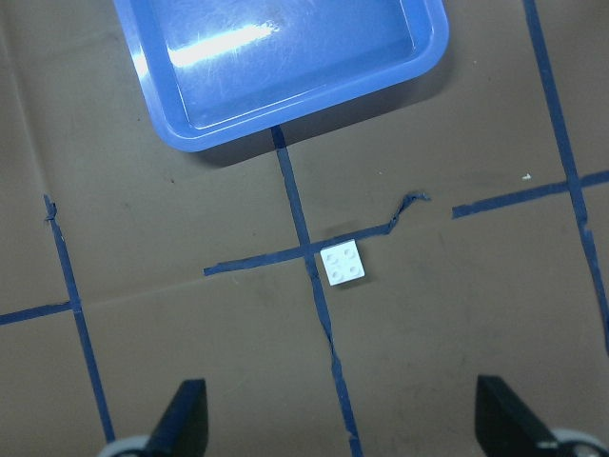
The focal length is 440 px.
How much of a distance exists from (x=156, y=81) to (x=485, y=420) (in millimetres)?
375

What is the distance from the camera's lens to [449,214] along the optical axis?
39.6cm

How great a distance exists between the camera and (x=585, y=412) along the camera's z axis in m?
0.39

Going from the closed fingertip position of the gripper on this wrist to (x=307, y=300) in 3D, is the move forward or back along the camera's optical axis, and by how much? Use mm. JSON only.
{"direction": "forward", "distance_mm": 255}

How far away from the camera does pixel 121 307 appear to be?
1.439ft

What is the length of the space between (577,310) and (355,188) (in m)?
0.22

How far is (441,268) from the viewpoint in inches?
15.72

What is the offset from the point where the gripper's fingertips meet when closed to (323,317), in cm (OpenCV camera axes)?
(0.4, 2.6, 25.4)

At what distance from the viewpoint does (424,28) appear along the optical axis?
0.37m

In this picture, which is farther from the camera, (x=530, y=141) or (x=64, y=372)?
(x=64, y=372)

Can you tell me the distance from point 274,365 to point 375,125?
0.24 meters

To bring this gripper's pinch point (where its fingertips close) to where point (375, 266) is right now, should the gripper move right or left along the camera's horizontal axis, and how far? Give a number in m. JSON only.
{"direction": "right", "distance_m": 0.051}

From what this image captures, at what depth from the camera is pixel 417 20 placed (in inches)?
14.97

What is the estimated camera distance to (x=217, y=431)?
1.417 ft

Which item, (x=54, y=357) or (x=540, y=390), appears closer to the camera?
(x=540, y=390)

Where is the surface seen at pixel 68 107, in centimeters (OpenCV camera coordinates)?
(-23.4, -12.0, 43.6)

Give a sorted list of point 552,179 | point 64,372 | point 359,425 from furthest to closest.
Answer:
1. point 64,372
2. point 359,425
3. point 552,179

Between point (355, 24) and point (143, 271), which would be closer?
point (355, 24)

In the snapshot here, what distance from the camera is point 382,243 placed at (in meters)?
0.41

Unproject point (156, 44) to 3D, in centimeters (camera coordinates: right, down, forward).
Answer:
(-14.1, -17.3, 41.5)

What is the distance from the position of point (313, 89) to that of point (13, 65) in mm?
304

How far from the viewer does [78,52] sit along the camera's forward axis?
1.417ft

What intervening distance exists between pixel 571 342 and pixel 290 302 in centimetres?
25.2

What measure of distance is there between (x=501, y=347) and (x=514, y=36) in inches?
10.75

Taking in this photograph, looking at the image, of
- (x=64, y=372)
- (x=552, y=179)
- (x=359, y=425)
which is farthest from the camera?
(x=64, y=372)

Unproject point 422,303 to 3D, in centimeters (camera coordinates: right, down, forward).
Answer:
(10.6, 6.8, 40.3)

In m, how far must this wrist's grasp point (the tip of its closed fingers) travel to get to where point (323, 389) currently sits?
0.27
